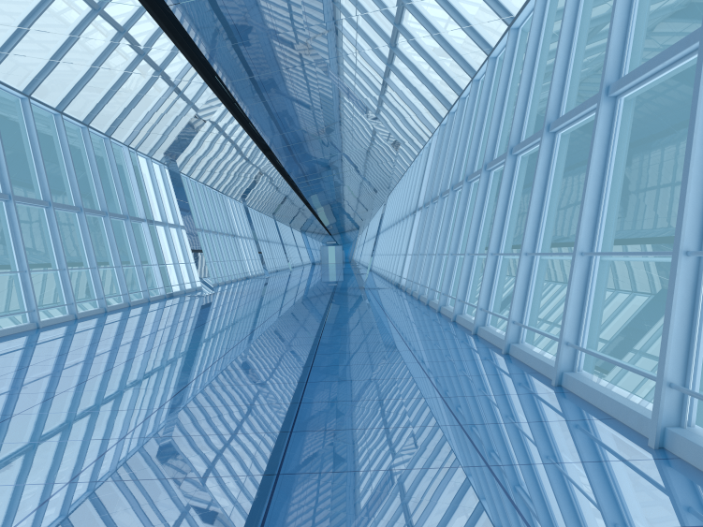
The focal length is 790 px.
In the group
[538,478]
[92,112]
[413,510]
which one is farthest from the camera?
[92,112]

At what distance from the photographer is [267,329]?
40.4 ft

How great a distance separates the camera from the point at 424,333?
35.7ft

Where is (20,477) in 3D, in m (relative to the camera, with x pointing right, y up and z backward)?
(-1.65, -1.01, -4.42)

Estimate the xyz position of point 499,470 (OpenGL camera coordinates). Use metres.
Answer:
(0.69, -0.92, -4.21)

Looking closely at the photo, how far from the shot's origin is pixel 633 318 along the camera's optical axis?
2521 centimetres

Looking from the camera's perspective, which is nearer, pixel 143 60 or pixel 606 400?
pixel 606 400

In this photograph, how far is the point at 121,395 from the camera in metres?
6.87

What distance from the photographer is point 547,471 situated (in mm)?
4166

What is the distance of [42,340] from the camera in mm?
12094

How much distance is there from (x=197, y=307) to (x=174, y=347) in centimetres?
860

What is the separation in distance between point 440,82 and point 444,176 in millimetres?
2975

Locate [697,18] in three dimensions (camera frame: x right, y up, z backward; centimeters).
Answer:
(1517, 1035, -3338)

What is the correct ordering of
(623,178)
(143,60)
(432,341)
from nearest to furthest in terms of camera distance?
1. (432,341)
2. (143,60)
3. (623,178)

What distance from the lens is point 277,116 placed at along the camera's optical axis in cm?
1548

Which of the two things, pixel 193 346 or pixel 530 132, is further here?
pixel 530 132

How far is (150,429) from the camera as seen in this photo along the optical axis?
5.49m

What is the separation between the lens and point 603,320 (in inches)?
932

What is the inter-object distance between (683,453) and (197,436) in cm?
267

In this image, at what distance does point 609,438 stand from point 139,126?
1594 centimetres

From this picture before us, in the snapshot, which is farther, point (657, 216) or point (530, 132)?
point (657, 216)

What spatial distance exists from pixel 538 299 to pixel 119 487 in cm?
1721

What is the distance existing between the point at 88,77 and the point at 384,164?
722 inches
